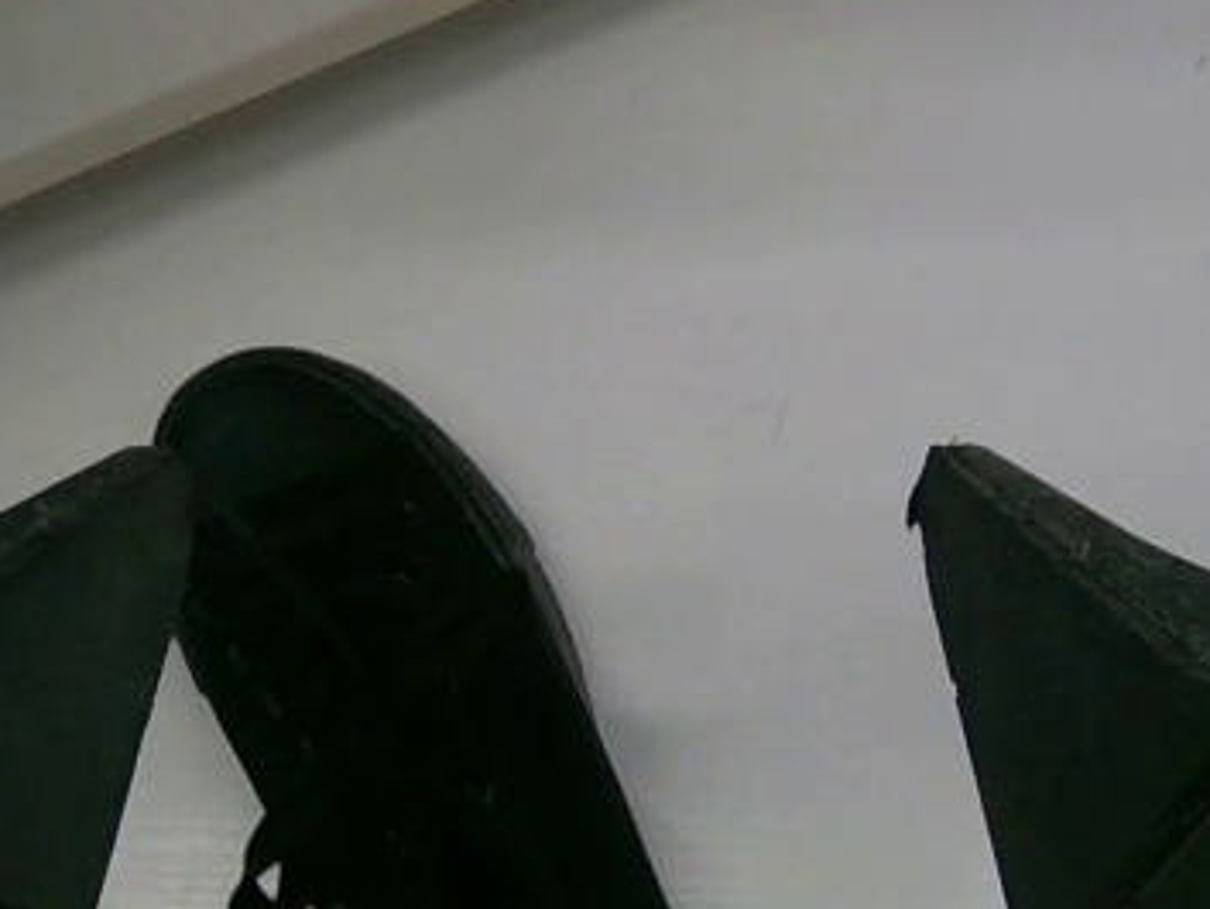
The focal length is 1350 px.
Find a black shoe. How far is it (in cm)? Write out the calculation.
Position in the image: (371, 636)
Opposite edges: (256, 835), (585, 707)
Size in the image = sqrt((585 - 256)^2 + (835 - 707)^2) = 353 px
Real size: about 7.9 cm
Distance from the camera = focal length * real size / size in the image = 1350 * 7.9 / 353 = 30.2 cm
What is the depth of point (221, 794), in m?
0.342
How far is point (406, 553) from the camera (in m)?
0.323
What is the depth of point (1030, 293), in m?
0.392
